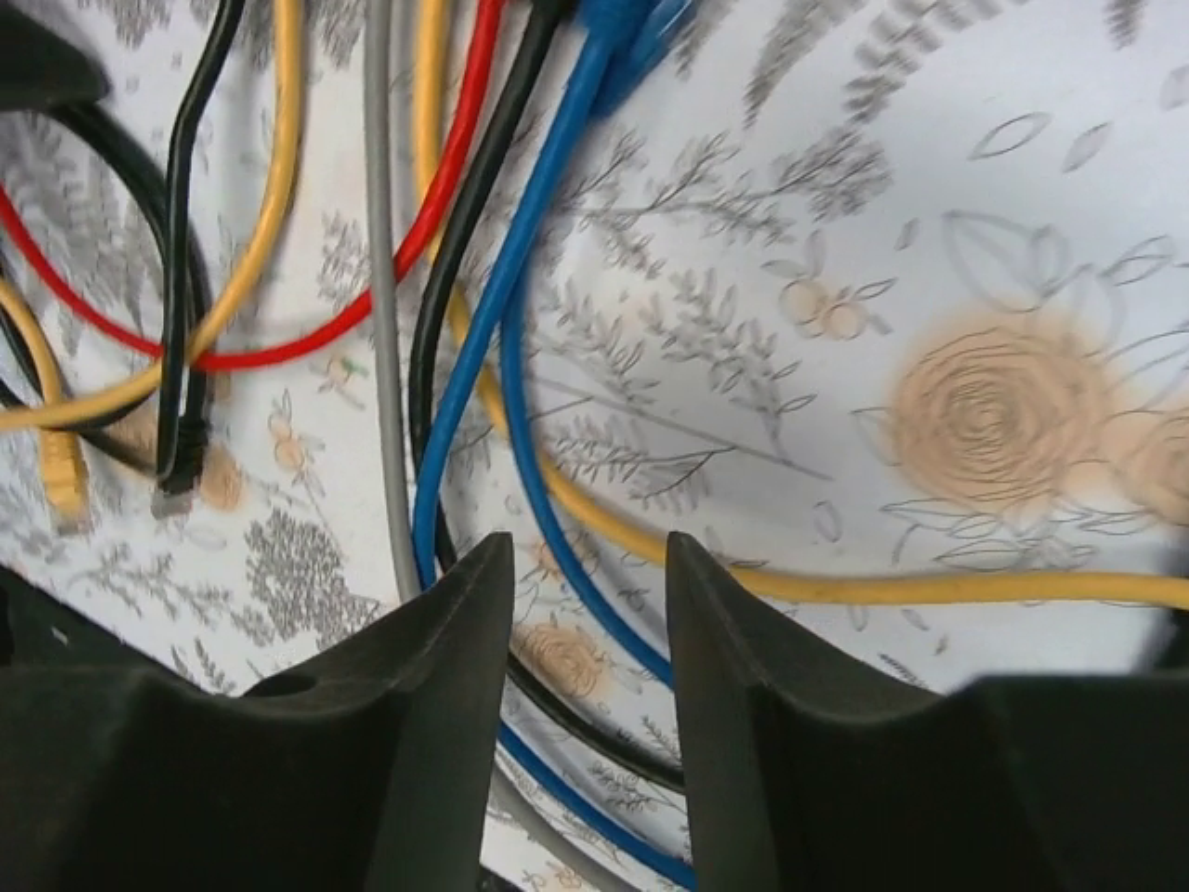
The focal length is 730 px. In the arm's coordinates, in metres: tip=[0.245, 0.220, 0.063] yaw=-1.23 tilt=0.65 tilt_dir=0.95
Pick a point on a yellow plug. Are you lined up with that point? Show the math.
Yellow plug: at (64, 469)
Spot straight below the gripper: (666, 467)
Offset right in the image ≈ -0.237 m
Offset up in the image ≈ -0.032 m
Image right, in the arm's axes = (cos(yaw), sin(yaw)) = (cos(-1.23), sin(-1.23)) = (0.334, -0.942)
Image up, in the arm's axes = (-sin(yaw), cos(yaw)) = (0.942, 0.334)
Move = offset right × image right + offset up × image up = -0.237 × (0.334, -0.942) + (-0.032) × (0.942, 0.334) = (-0.109, 0.213) m
Goal = tip + move = (0.245, 0.220) + (-0.109, 0.213) = (0.136, 0.433) m
Distance to move = √((-0.109)² + 0.213²) = 0.239 m
Lined up (within 0.02 m)? 0.239 ≥ 0.02, so no
